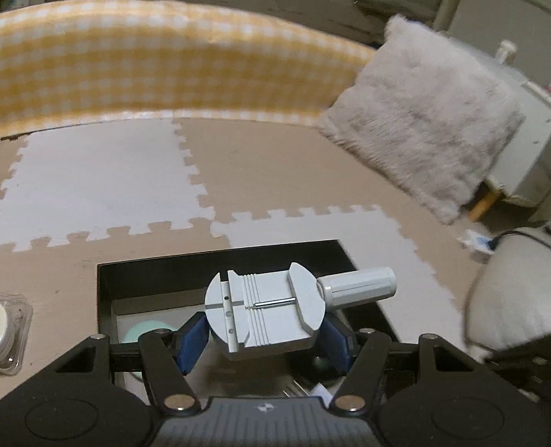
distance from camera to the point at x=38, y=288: 19 centimeters.
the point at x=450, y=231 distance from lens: 49 centimeters.
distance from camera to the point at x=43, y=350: 16 centimeters.
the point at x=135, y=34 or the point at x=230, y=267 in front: The point at x=230, y=267.
